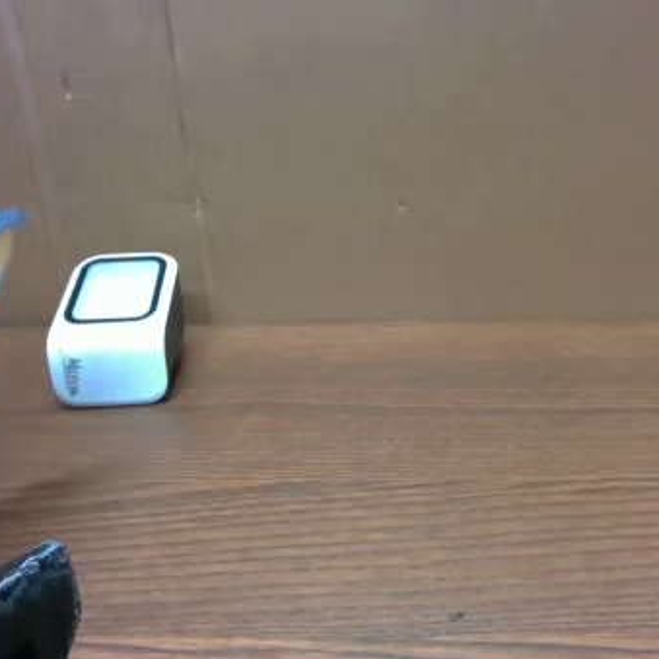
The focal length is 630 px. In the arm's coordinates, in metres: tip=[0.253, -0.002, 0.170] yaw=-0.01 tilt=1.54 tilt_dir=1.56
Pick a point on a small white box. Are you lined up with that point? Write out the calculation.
Small white box: pixel (117, 329)
Spot straight below the gripper: below the image
Gap right in the image ≈ -0.205 m
Gap up in the image ≈ 0.368 m
Image right, in the arm's axes = (cos(yaw), sin(yaw)) = (cos(-0.01), sin(-0.01)) = (1.000, -0.010)
Image up, in the arm's axes = (-sin(yaw), cos(yaw)) = (0.010, 1.000)
Move = gap right * image right + gap up * image up = -0.205 * (1.000, -0.010) + 0.368 * (0.010, 1.000) = (-0.201, 0.370) m
New position = tip + move = (0.253, -0.002) + (-0.201, 0.370) = (0.052, 0.368) m
Length of the move = sqrt((-0.201)^2 + 0.370^2) = 0.421 m
Lined up (within 0.02 m)? 0.421 >= 0.02, so no
